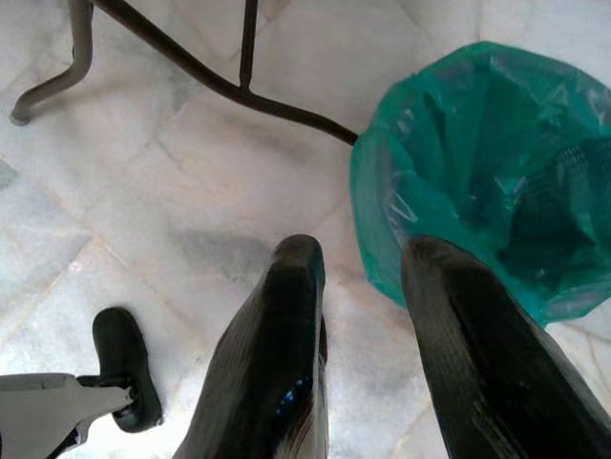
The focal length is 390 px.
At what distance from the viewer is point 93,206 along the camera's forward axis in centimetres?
66.1

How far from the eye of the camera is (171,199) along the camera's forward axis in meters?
0.66

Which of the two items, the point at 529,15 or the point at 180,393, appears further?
the point at 529,15

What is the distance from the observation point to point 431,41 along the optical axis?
71.8 centimetres

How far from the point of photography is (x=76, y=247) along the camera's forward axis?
64.8 centimetres

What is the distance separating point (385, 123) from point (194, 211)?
392mm

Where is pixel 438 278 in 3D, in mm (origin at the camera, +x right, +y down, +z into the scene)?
(25, 10, 75)

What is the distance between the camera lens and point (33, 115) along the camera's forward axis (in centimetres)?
69.6

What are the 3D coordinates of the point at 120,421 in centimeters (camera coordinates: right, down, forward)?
(-28.0, 29.1, 56.6)

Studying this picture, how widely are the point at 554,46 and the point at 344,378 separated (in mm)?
715

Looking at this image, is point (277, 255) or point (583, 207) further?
point (583, 207)

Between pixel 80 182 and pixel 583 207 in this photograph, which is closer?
pixel 583 207

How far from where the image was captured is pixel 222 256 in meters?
0.64

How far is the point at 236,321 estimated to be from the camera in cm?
6.9

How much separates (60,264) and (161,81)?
367 millimetres

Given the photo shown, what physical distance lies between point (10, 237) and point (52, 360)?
22.3 centimetres

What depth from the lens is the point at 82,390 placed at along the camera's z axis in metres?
0.44
